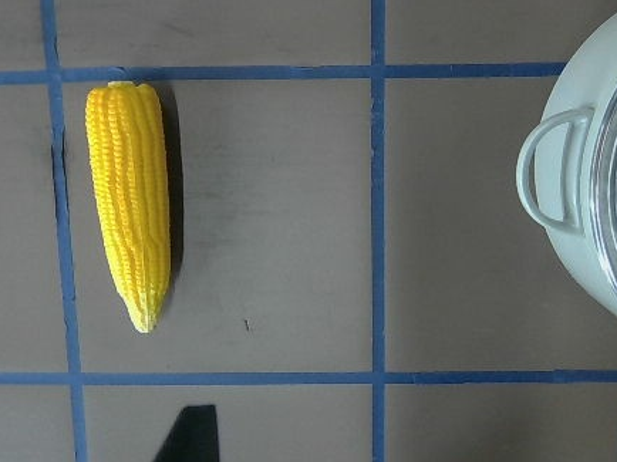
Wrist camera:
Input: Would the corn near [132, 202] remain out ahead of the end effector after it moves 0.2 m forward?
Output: yes
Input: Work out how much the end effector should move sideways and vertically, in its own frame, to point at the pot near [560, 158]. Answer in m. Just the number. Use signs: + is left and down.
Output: (-0.109, -0.046)
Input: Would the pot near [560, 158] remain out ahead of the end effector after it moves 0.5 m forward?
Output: no
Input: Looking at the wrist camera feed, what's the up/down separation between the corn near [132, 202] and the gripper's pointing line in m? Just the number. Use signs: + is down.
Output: -0.011
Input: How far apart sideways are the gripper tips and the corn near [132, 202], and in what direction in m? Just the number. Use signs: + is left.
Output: 0.171
